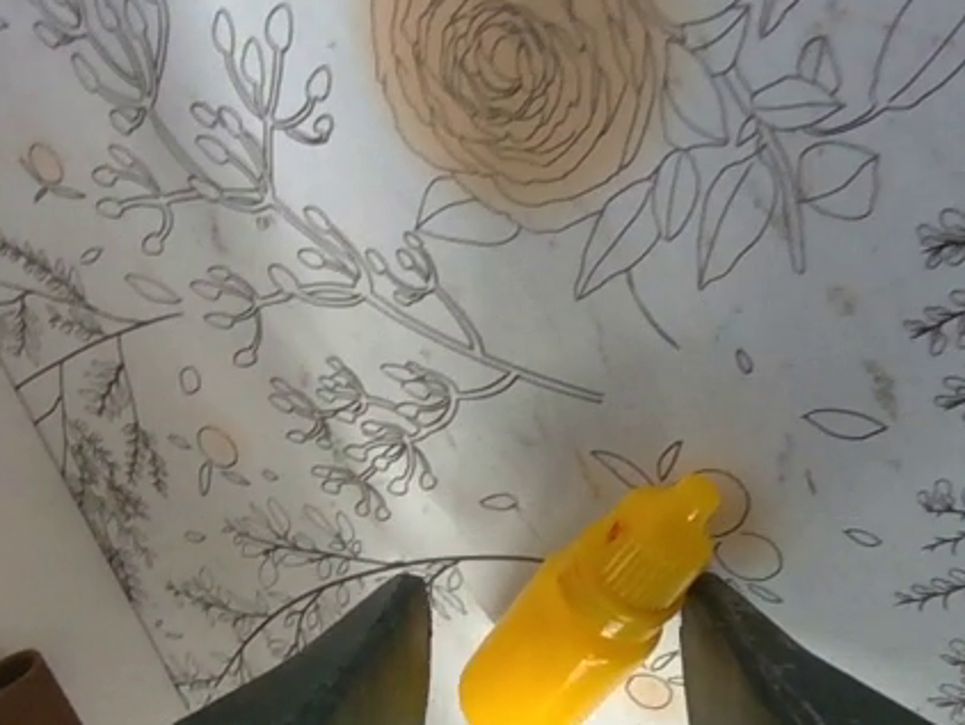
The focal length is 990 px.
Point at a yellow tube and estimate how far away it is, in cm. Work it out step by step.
Location: (575, 636)
Edge pixels: (546, 560), (643, 657)
Size in pixels = √((643 - 546)² + (657 - 560)²) = 137 px
Actual size ≈ 2.0 cm
Distance from the camera = focal length · actual size / size in pixels = 990 · 2.0 / 137 = 14.5 cm
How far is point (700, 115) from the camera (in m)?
0.113
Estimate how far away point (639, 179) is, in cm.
12.0
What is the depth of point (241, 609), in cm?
20.7
